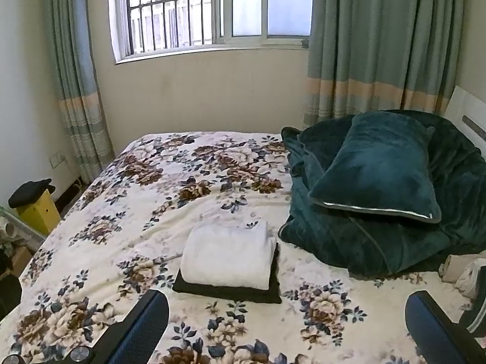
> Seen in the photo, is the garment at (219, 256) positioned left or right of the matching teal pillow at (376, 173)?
left
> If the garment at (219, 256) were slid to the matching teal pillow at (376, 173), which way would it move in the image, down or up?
up
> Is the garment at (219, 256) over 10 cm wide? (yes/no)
yes
